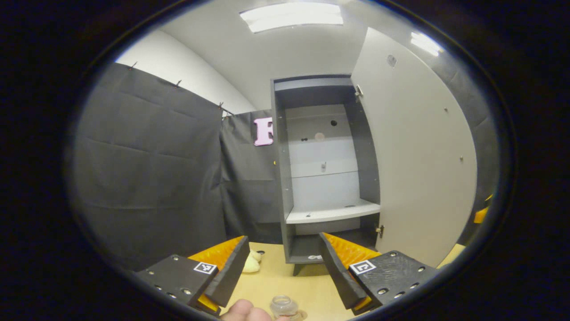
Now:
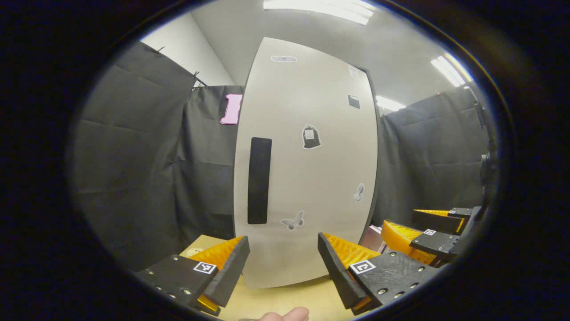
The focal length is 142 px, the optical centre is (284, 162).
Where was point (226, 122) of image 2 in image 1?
[260, 144]
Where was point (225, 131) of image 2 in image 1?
[261, 151]
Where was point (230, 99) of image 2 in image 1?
[258, 123]
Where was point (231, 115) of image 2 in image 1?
[263, 137]
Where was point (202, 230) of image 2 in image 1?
[250, 237]
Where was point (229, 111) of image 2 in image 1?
[260, 134]
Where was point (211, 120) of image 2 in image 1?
[246, 144]
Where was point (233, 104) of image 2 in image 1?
[262, 127]
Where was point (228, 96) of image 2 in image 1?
[255, 121]
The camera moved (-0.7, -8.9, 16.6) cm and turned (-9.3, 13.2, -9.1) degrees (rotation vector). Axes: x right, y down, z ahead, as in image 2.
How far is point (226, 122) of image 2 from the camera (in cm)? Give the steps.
In image 1: (260, 144)
Lens distortion: too large to triangulate
Depth ≈ 112.5 cm
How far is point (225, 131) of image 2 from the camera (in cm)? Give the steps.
In image 1: (261, 151)
Lens distortion: too large to triangulate
Depth ≈ 109.4 cm
